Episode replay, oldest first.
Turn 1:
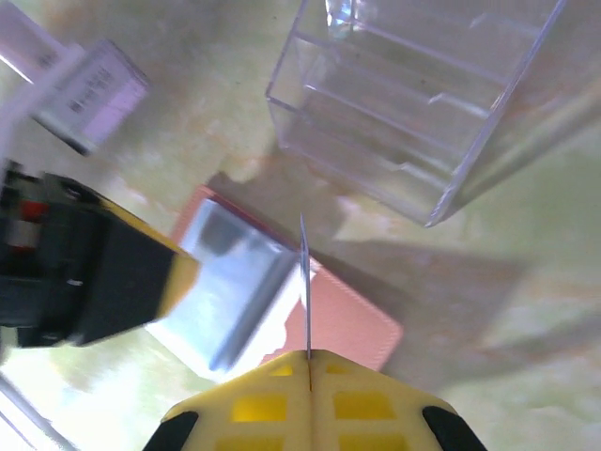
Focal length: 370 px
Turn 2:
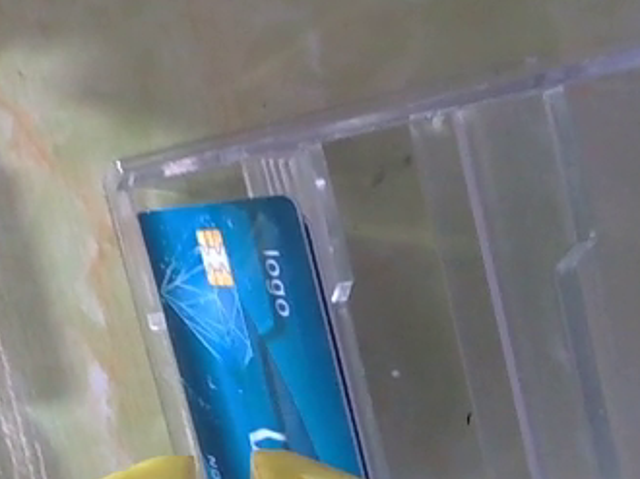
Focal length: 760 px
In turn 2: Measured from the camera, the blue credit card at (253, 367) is 14.0 cm away.
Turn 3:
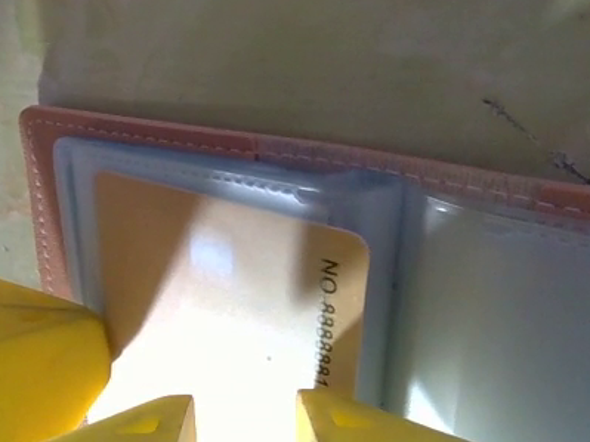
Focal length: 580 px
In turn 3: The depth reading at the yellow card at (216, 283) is 9.6 cm.
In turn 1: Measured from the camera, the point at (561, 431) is 18.1 cm away.
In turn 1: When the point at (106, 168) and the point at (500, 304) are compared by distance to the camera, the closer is the point at (500, 304).
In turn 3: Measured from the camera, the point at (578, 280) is 8.0 cm away.
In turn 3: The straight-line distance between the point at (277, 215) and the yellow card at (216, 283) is 1.8 cm.
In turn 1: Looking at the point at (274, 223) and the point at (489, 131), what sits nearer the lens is the point at (489, 131).
